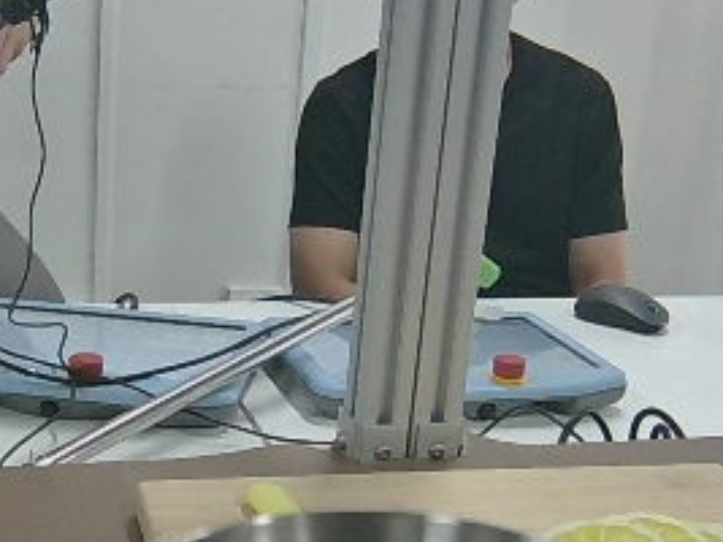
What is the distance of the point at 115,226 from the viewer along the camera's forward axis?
8.510 feet

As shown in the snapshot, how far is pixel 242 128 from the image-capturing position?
2.637m

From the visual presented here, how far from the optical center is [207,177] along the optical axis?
8.653ft

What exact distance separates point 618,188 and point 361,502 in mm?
1284

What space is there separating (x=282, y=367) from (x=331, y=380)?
0.079 metres

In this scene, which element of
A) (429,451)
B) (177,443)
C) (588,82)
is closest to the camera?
(429,451)

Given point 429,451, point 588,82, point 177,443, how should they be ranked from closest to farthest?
1. point 429,451
2. point 177,443
3. point 588,82

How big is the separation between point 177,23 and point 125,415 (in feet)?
5.627

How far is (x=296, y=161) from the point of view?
175.7 cm

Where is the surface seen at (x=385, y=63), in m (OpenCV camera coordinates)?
(0.012, -0.105, 0.655)

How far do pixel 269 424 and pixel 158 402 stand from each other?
0.121 meters

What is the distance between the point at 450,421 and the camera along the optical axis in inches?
27.80

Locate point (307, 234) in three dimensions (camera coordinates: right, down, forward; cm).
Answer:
(-7.4, -4.9, 170.9)

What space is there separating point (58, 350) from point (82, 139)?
152.2 cm

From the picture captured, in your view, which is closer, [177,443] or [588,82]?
[177,443]

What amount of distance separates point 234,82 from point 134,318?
1.471 m

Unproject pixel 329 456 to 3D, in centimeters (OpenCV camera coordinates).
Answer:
(-1.8, 10.3, 69.4)

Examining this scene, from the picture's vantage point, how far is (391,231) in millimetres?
668

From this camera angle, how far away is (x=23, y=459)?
3.027ft

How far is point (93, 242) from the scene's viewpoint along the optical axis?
8.475ft

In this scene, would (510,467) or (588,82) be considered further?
(588,82)

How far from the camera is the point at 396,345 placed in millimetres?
683
